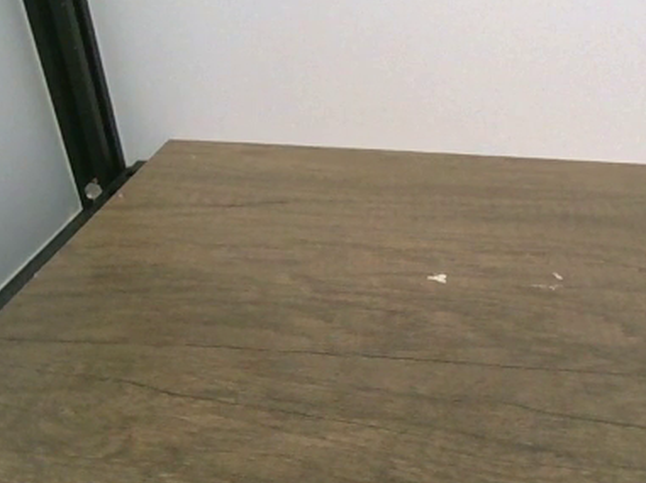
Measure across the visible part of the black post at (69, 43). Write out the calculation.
Physical size ≈ 3.8 cm
Edge pixels: (38, 52), (94, 37)
Apparent size = √((94 − 38)² + (52 − 37)²) = 58 px
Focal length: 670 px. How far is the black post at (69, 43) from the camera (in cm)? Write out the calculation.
Distance = focal length × physical size ÷ apparent size = 670 × 3.8 ÷ 58 = 43.9 cm
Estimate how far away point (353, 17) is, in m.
0.436
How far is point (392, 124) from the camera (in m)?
0.476
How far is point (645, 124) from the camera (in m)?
0.455
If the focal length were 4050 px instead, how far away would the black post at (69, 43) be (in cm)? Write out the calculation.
Distance = focal length × physical size ÷ apparent size = 4050 × 3.8 ÷ 58 = 265.3 cm
